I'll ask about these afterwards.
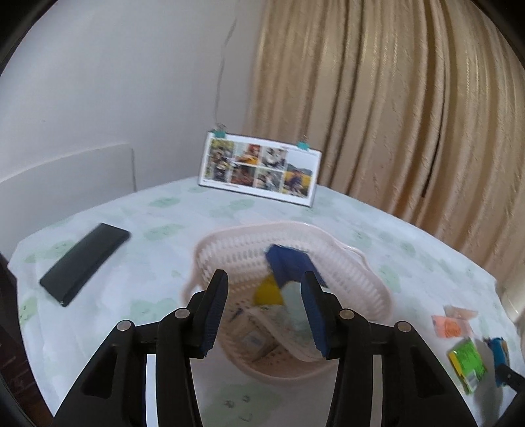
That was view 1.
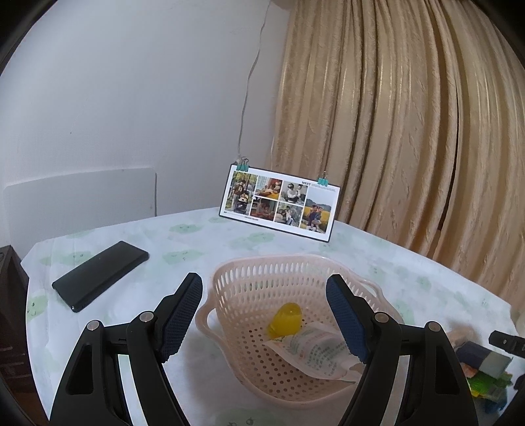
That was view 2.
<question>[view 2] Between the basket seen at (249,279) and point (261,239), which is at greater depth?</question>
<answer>Point (261,239), I'd say.</answer>
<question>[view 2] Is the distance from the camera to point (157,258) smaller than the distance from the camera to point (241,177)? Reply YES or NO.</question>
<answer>YES.</answer>
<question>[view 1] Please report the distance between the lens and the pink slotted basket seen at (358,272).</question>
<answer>Looks like 0.195 m.</answer>
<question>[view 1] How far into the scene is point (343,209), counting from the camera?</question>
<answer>Maybe 0.504 m.</answer>
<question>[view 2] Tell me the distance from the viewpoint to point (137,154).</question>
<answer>Depth: 0.700 m.</answer>
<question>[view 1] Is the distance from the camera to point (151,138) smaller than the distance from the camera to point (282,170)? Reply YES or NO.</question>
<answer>NO.</answer>
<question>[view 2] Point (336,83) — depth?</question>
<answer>The depth is 0.829 m.</answer>
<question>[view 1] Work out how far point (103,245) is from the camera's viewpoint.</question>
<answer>I'd say 0.226 m.</answer>
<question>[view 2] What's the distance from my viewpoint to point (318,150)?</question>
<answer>I'd estimate 0.964 m.</answer>
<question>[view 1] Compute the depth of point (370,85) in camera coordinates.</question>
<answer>I'd estimate 0.640 m.</answer>
